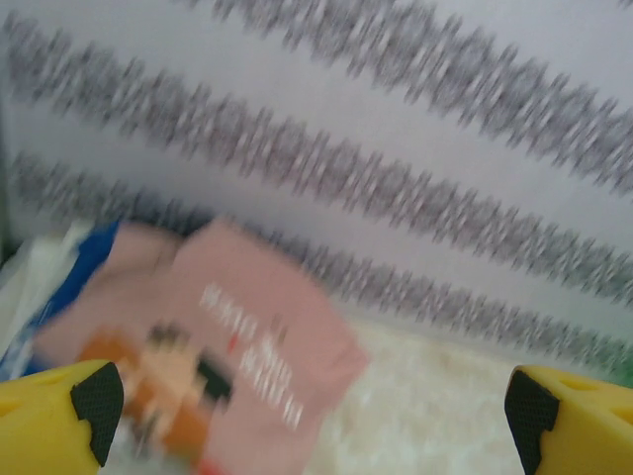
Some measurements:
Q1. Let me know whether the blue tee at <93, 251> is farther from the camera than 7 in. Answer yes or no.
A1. Yes.

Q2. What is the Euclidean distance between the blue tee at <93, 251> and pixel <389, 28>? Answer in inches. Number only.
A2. 13.3

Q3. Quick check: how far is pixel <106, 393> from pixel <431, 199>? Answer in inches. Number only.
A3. 15.6

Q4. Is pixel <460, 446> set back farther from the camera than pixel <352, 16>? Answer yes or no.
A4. Yes.

